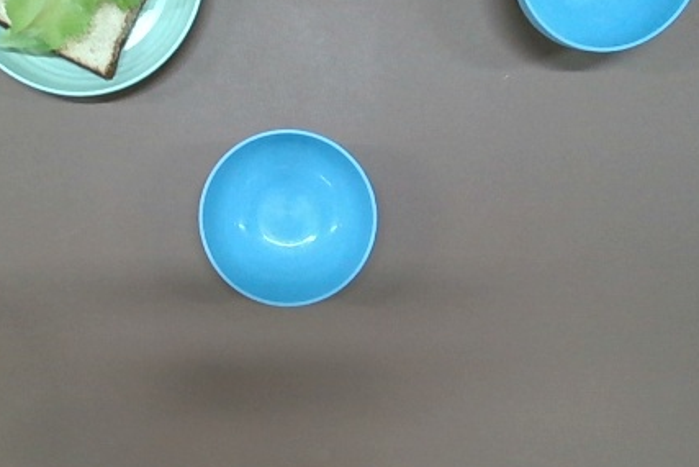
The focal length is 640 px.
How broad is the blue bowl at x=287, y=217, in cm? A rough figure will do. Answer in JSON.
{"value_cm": 14}
